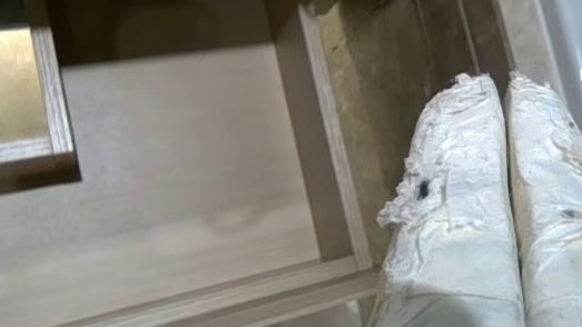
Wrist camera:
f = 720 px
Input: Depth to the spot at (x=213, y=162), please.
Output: 34.9 inches.
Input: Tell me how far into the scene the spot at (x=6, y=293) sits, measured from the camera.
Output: 31.6 inches.
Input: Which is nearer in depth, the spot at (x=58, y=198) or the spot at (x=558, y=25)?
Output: The spot at (x=558, y=25).
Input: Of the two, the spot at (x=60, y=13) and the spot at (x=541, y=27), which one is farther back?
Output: The spot at (x=60, y=13).
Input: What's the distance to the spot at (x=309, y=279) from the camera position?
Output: 31.0 inches.
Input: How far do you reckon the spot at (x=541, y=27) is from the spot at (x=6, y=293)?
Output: 23.8 inches.
